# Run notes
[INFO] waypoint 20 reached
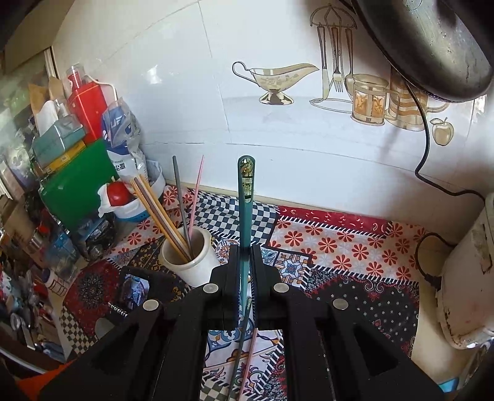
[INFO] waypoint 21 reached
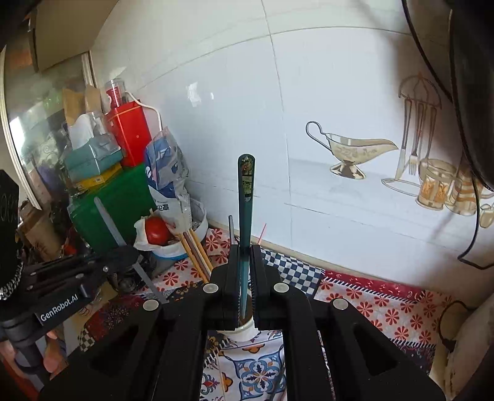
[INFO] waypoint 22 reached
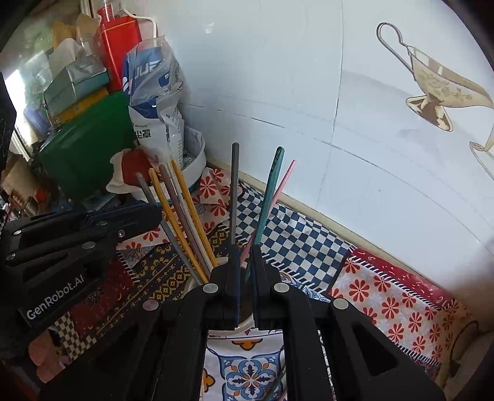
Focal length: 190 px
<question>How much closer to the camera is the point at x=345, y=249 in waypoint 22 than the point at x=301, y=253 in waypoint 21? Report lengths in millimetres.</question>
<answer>127 mm.</answer>
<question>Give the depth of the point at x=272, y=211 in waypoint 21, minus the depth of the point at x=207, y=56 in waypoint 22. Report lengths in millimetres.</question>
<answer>166 mm.</answer>
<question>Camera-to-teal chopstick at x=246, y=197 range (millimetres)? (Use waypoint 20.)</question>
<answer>97 mm.</answer>
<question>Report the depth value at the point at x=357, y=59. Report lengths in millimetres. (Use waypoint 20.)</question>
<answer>164 mm.</answer>
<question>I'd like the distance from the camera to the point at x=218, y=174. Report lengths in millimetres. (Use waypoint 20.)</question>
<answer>450 mm.</answer>
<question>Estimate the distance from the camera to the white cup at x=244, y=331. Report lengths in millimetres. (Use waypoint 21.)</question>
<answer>271 mm.</answer>
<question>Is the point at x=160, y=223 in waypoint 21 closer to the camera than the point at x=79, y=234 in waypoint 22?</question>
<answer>Nope.</answer>
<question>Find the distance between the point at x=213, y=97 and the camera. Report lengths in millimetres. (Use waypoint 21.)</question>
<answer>313 mm.</answer>
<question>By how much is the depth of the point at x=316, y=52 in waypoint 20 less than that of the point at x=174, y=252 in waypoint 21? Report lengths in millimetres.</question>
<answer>232 mm.</answer>
